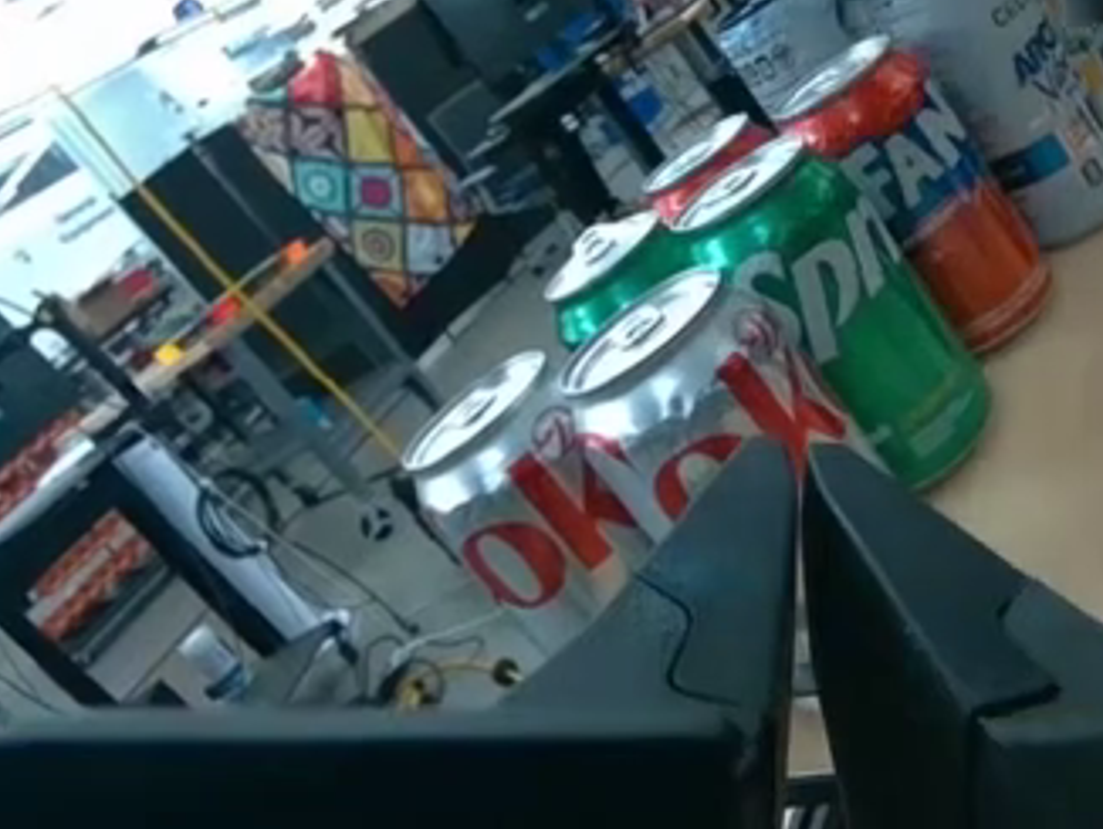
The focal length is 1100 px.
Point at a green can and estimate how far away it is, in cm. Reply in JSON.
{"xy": [631, 255], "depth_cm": 38.4}
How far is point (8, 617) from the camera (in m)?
2.803
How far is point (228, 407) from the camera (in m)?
4.189
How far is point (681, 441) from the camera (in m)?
0.276
